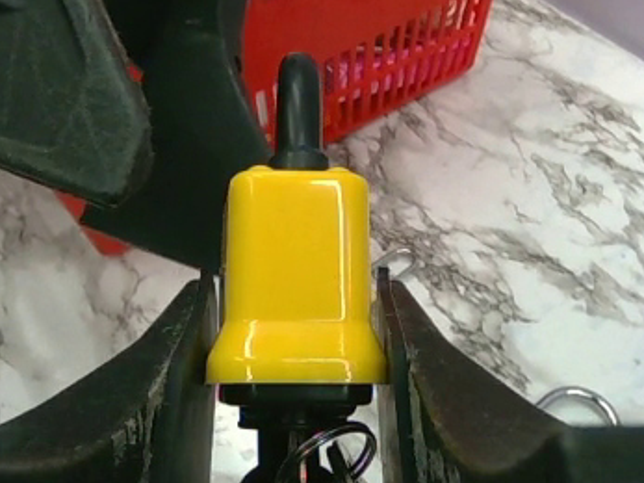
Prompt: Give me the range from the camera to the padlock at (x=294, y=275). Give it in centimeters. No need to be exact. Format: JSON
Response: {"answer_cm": 11}

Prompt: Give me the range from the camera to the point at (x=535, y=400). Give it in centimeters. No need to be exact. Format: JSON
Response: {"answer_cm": 49}

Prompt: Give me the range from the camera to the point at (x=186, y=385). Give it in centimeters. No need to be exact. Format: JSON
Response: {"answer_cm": 11}

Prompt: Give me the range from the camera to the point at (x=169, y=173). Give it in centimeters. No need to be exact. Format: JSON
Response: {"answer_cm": 20}

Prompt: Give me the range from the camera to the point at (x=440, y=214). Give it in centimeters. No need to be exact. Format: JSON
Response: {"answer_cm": 59}

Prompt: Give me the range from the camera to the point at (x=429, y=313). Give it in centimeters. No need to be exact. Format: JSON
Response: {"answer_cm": 54}

